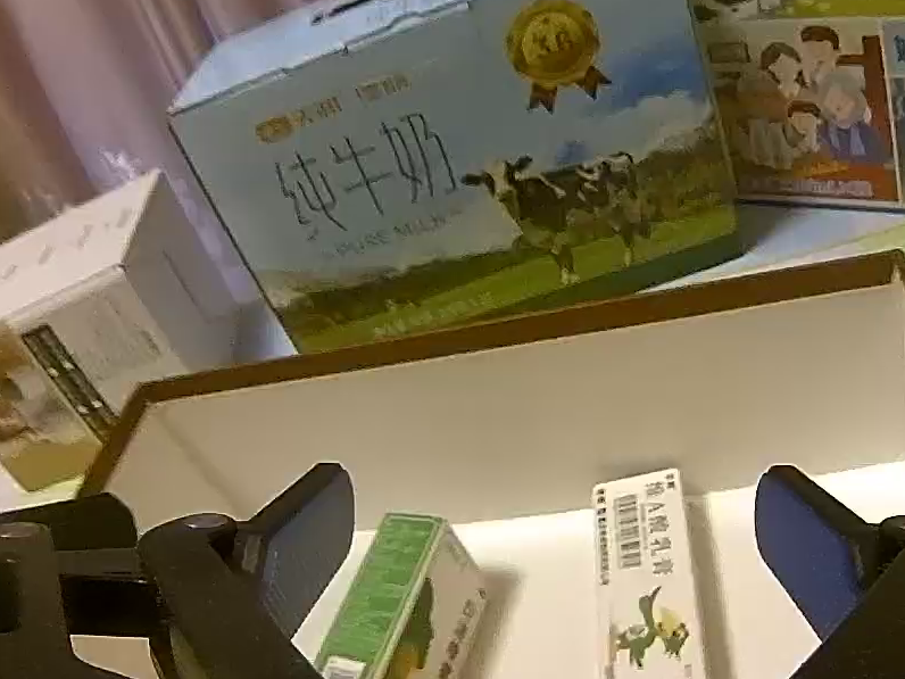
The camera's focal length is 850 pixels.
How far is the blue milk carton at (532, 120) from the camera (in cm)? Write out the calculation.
Real span ≈ 27.3 cm
Opposite edges: (217, 212), (704, 70)
Span in the image = √((704 - 217)² + (212 - 70)²) = 507 px
Depth = focal length · real span / span in the image = 850 · 27.3 / 507 = 45.8 cm
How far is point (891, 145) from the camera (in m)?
0.46
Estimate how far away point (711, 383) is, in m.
0.33
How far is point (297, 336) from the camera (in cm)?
49.3
